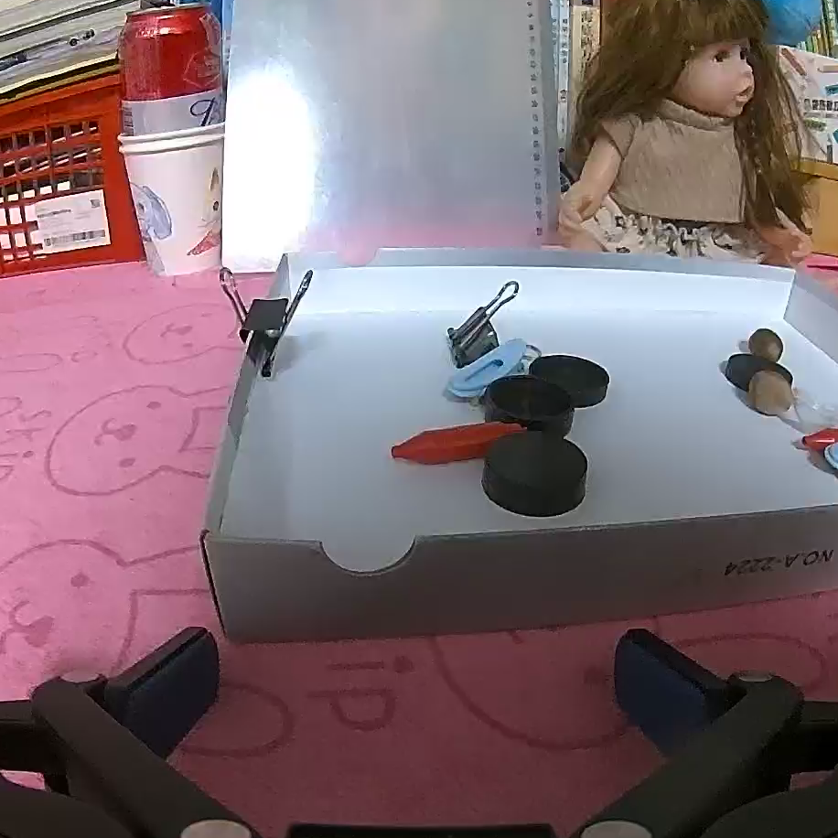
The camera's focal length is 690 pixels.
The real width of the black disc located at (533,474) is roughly 3 cm.
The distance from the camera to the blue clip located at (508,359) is 27 cm.
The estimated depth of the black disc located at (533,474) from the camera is 21 cm.
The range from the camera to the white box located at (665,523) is 15 cm.
